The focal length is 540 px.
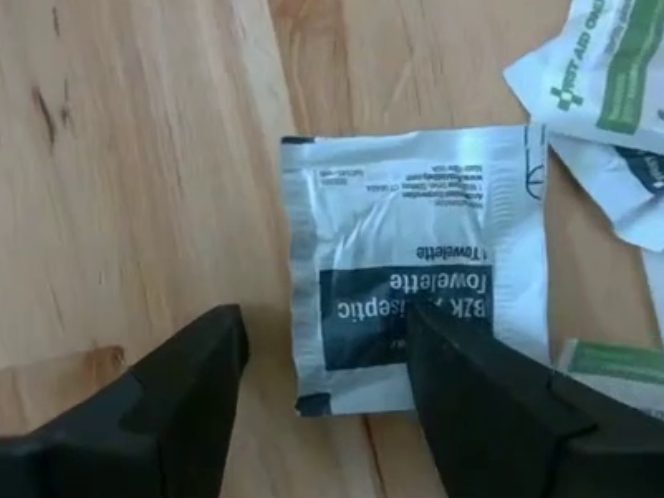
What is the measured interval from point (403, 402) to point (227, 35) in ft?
0.236

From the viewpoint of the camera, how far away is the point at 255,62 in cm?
9.3

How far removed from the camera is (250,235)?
0.095 m

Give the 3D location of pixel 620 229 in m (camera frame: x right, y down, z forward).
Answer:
(0.050, -0.004, 0.099)

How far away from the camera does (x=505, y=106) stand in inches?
3.83

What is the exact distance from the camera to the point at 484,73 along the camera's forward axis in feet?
0.317

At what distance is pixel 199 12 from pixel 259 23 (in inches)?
0.42

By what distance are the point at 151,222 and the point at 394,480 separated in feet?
0.209

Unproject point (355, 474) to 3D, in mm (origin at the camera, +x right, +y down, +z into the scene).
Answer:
(4, 41, 98)

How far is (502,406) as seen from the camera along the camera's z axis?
7.2 cm

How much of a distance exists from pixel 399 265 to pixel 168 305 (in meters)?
0.041

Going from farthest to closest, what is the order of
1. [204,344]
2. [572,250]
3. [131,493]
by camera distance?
[572,250]
[204,344]
[131,493]

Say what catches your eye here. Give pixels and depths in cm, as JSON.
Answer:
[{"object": "white antiseptic towelette sachet", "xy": [419, 268], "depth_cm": 9.5}]

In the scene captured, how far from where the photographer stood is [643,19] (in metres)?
0.096

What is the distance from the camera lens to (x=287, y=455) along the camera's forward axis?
0.316 feet

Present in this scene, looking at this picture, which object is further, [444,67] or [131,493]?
[444,67]

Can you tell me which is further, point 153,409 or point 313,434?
point 313,434

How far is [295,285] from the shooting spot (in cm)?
9.4
